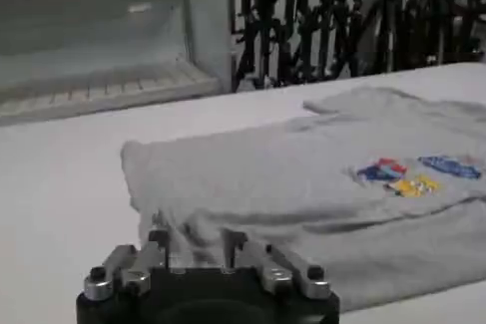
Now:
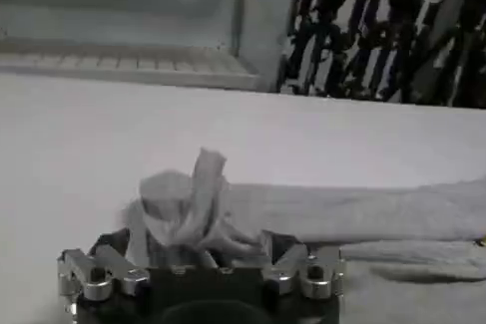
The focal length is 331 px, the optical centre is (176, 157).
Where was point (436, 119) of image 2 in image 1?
[364, 88]
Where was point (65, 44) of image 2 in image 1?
[34, 85]
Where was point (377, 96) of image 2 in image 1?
[327, 73]
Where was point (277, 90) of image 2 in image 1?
[234, 89]
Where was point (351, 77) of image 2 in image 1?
[300, 61]
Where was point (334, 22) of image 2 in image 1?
[273, 16]
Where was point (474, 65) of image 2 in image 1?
[404, 28]
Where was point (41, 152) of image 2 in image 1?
[42, 187]
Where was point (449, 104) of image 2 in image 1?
[389, 68]
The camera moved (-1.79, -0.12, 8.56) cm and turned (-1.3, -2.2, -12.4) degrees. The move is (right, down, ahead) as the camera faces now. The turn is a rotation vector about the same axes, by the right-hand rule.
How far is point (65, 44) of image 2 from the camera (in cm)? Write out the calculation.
Same point in image 1: (34, 85)
Lens distortion: small
Corrected for the turn = (34, 85) rotated by (1.3, 2.2, 12.4) degrees = (67, 51)
Parallax in y = 51 − 44 = 7 px, too small to triangulate
Depth by eye ≈ 120.1 cm
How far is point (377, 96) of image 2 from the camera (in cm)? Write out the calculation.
Same point in image 1: (327, 73)
Lens distortion: small
Corrected for the turn = (327, 73) rotated by (1.3, 2.2, 12.4) degrees = (359, 100)
Parallax in x = 359 − 377 = -18 px
Pixels from centre = 359 − 176 = 183 px
Depth = (focal length × move right − pixels from centre × move ahead) / parallax = (331 × (-1.79) − 183 × 8.56) / (-18) = (-592.49 − 1566.48) / (-18) = -2158.97 / (-18) = 119.9 cm
